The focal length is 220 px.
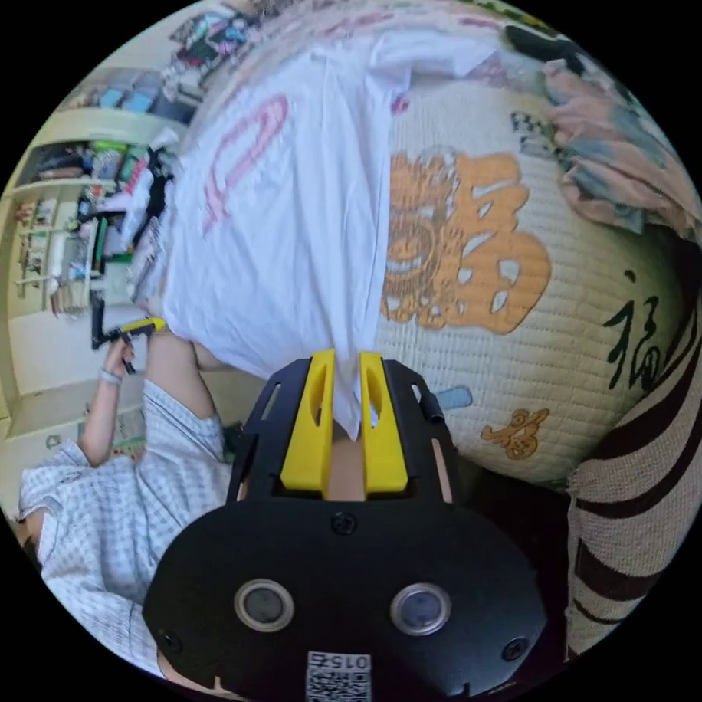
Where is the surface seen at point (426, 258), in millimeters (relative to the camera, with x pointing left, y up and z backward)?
(-58, 71, -151)

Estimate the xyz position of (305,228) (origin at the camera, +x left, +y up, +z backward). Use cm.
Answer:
(4.6, 12.6, -19.9)

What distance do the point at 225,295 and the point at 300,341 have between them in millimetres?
162

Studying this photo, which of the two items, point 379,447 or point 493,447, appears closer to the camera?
point 379,447

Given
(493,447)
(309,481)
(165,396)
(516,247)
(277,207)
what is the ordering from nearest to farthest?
(309,481), (516,247), (493,447), (277,207), (165,396)

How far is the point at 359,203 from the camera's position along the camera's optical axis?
16.8 centimetres

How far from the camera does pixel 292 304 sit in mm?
222

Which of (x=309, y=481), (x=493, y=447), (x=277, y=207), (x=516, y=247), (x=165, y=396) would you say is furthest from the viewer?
(x=165, y=396)

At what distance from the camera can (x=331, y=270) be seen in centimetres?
19.3

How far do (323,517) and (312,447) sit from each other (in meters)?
0.03

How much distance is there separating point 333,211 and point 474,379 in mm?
191

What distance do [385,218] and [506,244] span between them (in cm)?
9.8

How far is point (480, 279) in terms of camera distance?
0.14 meters

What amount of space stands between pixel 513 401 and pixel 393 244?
0.15m

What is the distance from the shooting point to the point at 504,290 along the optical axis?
129mm

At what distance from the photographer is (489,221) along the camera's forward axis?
0.409ft

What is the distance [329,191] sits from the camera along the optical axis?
0.587ft

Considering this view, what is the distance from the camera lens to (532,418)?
5.03 inches

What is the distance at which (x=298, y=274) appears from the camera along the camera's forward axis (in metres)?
0.21

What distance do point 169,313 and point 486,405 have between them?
0.65 meters

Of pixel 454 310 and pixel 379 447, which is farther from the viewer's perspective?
pixel 454 310

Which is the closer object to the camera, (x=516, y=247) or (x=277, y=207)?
(x=516, y=247)

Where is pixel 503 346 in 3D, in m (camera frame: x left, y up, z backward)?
(-0.111, 0.004, -0.134)
